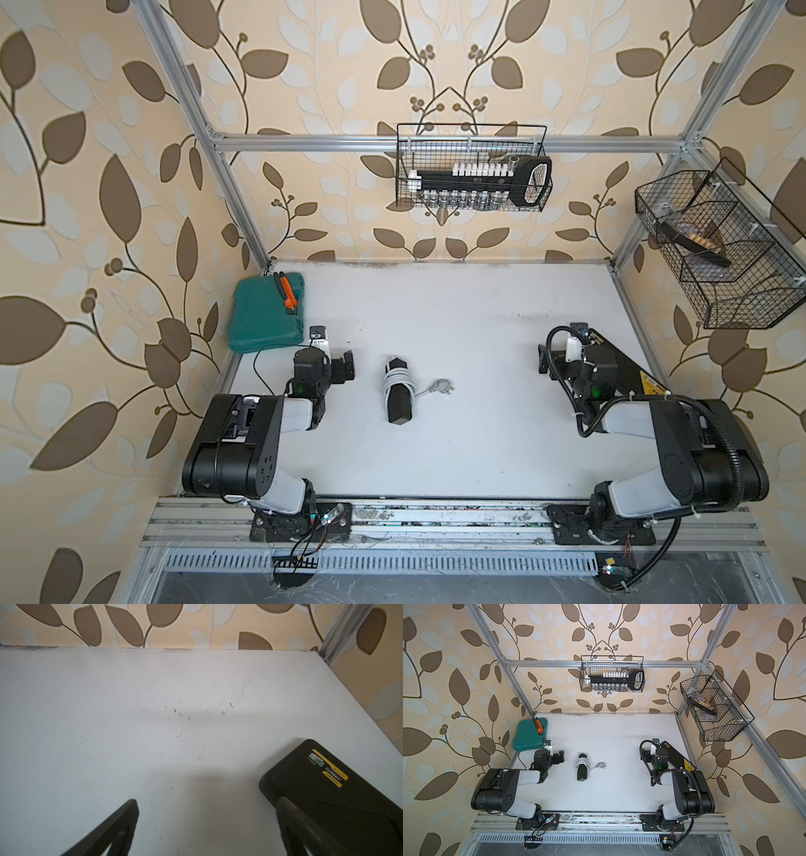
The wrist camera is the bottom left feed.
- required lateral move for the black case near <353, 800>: Right
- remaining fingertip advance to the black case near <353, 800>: 0.035 metres
